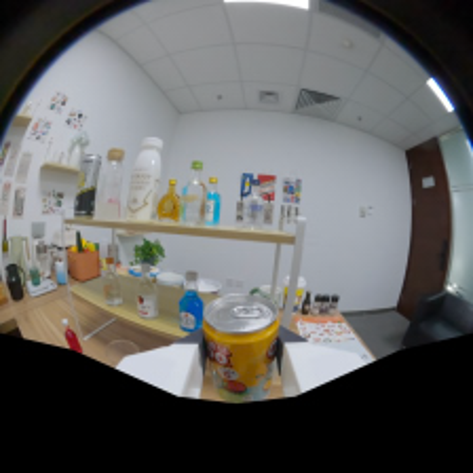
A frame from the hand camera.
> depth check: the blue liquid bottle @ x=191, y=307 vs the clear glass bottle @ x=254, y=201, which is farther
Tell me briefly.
That's the clear glass bottle.
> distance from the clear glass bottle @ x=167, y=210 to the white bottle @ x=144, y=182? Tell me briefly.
I'd say 12.0 centimetres.
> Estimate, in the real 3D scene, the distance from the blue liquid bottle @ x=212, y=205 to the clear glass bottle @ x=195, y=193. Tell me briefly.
I get 10.6 centimetres.
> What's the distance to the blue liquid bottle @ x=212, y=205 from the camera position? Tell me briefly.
Looks like 35.0 centimetres.
